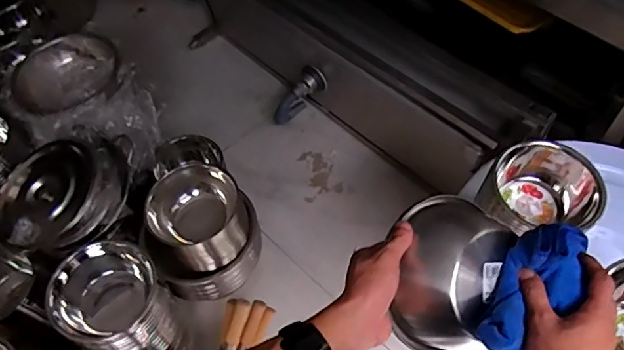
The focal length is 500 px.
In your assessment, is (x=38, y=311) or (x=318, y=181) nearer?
(x=38, y=311)

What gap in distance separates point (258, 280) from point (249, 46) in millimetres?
1022

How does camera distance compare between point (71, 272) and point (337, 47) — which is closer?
point (71, 272)

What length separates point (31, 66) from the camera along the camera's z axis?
149.6 centimetres

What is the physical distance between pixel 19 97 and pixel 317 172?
0.961 meters

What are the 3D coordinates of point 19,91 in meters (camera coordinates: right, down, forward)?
(-0.857, -0.245, 1.464)

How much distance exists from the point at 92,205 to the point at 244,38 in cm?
110.6

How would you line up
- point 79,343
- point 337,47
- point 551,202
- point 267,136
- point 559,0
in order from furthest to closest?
point 267,136 → point 337,47 → point 559,0 → point 79,343 → point 551,202

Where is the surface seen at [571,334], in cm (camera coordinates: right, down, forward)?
(22.8, 14.1, 44.2)

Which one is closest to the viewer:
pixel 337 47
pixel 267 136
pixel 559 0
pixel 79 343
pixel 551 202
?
pixel 551 202

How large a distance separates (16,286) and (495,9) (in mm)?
1499

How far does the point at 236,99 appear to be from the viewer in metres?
2.083

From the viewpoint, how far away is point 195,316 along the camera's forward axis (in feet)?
5.220

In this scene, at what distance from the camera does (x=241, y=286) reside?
1499mm

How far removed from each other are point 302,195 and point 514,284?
1268 millimetres

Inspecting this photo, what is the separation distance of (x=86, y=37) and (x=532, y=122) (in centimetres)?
126.6

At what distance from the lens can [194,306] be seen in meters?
1.589

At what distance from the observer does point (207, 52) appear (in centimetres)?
221.9

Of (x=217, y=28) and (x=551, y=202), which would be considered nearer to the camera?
(x=551, y=202)

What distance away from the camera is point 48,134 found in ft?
4.492

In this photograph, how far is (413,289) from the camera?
20.96 inches

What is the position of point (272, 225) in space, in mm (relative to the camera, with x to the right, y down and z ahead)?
(-132, 168, 1678)

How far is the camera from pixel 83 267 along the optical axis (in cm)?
112.3
